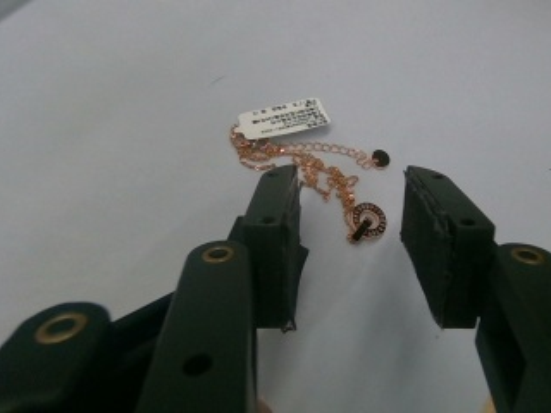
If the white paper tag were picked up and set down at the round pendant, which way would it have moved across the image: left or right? Right
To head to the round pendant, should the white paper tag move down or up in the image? Down
